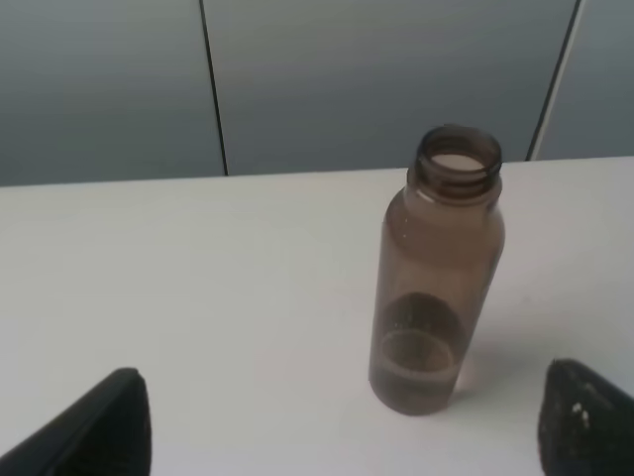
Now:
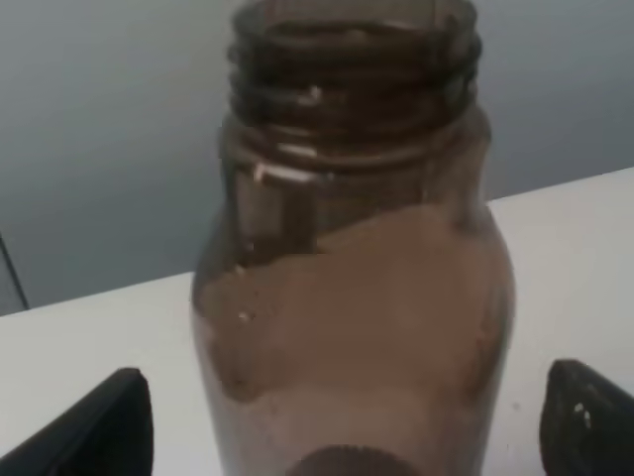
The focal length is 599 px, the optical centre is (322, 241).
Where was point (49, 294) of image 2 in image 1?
[240, 154]
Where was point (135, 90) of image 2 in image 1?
[330, 29]
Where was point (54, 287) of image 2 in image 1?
[245, 150]
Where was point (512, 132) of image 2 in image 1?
[609, 103]
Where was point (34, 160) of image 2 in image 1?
[253, 65]
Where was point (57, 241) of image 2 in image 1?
[255, 121]
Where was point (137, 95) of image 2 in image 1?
[331, 32]
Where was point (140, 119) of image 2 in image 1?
[328, 49]
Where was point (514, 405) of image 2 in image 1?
[523, 298]
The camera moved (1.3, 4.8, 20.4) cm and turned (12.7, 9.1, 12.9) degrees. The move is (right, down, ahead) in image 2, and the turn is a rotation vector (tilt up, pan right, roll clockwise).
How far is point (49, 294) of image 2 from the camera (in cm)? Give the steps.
Same point in image 1: (240, 154)
Lens distortion: small
With the camera's turn undone = (240, 154) rotated by (-12.7, -9.1, -12.9) degrees = (138, 318)
Parallax in x = 138 - 49 = 89 px
Pixels from centre = 138 - 322 = -184 px
Depth = (focal length * move right - pixels from centre * move ahead) / parallax = (599 * 1.3 - (-184) * 20.4) / 89 = (778.7 - (-3753.6)) / 89 = 4532.3 / 89 = 50.9 cm
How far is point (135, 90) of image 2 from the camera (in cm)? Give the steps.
Same point in image 1: (330, 29)
Lens distortion: small
With the camera's turn undone = (330, 29) rotated by (-12.7, -9.1, -12.9) degrees = (205, 181)
Parallax in y = 181 - 90 = 91 px
Pixels from centre = 181 - 241 = -60 px
Depth = (focal length * move down - pixels from centre * move ahead) / parallax = (599 * 4.8 - (-60) * 20.4) / 91 = (2875.2 - (-1224)) / 91 = 4099.2 / 91 = 45.0 cm
